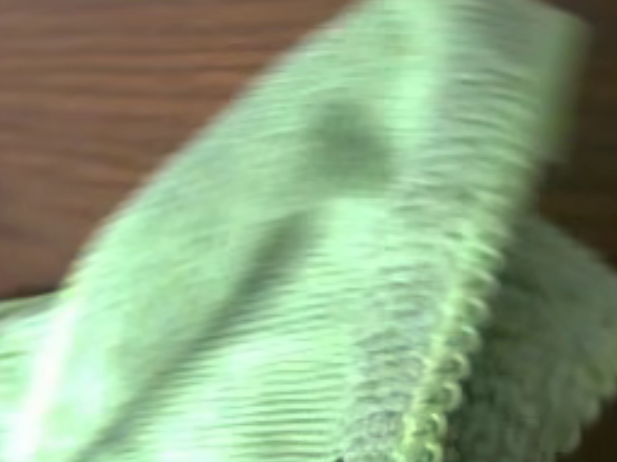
> Tell me how much more distant point (105, 168) is than point (581, 320).
A. 2.4 centimeters
B. 18.9 centimeters
C. 4.7 centimeters
D. 9.4 centimeters
D
> From where this photo was taken, how far away is point (499, 354)?
A. 16.6 centimeters
B. 5.4 centimeters
C. 11.4 centimeters
D. 7.8 centimeters
C
> how far between point (499, 354) and point (332, 238)
A. 11.6 centimeters
B. 5.3 centimeters
B
> Range to point (332, 238)?
A. 15.9 centimeters
B. 34.1 centimeters
A
> camera to point (608, 18) distance pls
A. 6.4 centimeters
B. 20.7 centimeters
C. 9.5 centimeters
D. 14.0 centimeters
D
> how far away is point (71, 88) from the camera in this shot
A. 22.3 centimeters
B. 11.9 centimeters
A
> What's the length of the vector from point (608, 18) to point (136, 168)?
A. 12.0 centimeters
B. 8.0 centimeters
C. 3.6 centimeters
D. 5.3 centimeters
A
> Estimate the real-world distance between point (71, 88) and point (581, 320).
A. 3.7 centimeters
B. 33.0 centimeters
C. 16.0 centimeters
D. 7.7 centimeters
C
